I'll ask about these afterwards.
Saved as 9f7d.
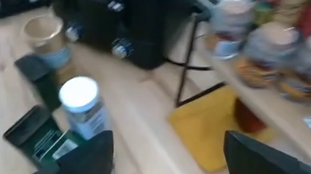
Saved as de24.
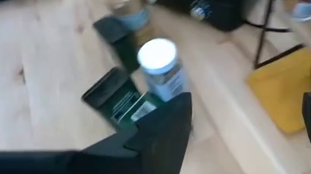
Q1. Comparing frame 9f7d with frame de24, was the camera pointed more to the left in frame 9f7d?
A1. no

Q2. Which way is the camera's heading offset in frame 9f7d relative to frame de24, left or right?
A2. right

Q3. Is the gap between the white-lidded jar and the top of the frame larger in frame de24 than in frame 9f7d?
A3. no

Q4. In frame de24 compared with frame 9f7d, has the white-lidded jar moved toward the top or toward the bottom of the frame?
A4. toward the top

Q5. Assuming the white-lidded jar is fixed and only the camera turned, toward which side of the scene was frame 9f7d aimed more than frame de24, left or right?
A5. right

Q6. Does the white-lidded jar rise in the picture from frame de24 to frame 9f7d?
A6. no

